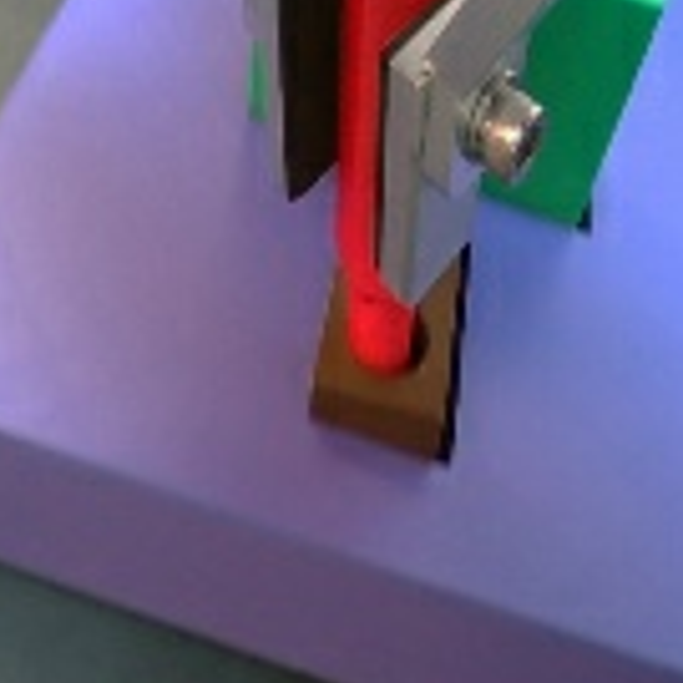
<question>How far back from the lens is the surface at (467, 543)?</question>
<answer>17.3 centimetres</answer>
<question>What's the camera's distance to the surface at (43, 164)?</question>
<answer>20.5 centimetres</answer>
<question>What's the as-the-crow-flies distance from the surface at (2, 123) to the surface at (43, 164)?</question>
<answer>1.6 centimetres</answer>
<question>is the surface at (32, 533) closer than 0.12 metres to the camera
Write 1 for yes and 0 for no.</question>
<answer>0</answer>
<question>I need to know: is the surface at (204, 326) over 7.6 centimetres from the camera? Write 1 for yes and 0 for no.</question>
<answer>1</answer>
